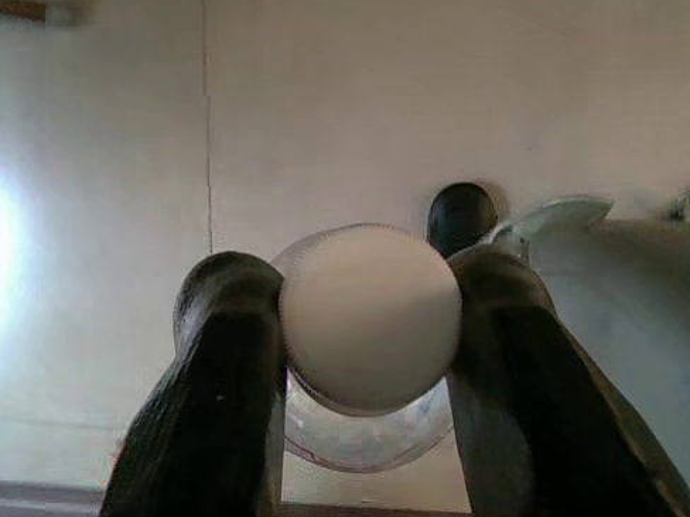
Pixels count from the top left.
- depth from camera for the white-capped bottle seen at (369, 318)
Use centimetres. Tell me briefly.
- The depth of the white-capped bottle seen at (369, 318) is 8.4 cm.
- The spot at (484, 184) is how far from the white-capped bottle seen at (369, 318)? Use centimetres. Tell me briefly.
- Between the white-capped bottle seen at (369, 318) and the spot at (484, 184), the distance is 57.1 cm.
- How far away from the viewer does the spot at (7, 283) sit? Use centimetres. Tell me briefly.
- Looking through the camera, the spot at (7, 283) is about 72.9 cm away.
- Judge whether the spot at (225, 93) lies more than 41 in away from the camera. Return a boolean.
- false
